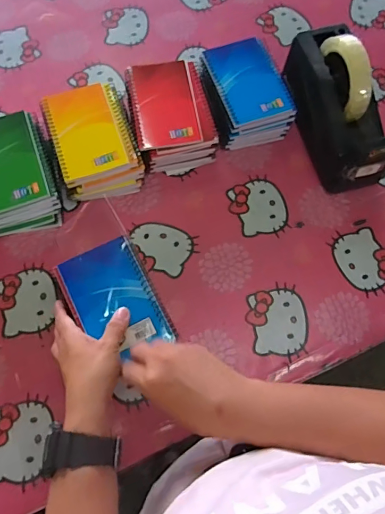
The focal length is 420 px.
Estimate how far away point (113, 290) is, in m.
0.445
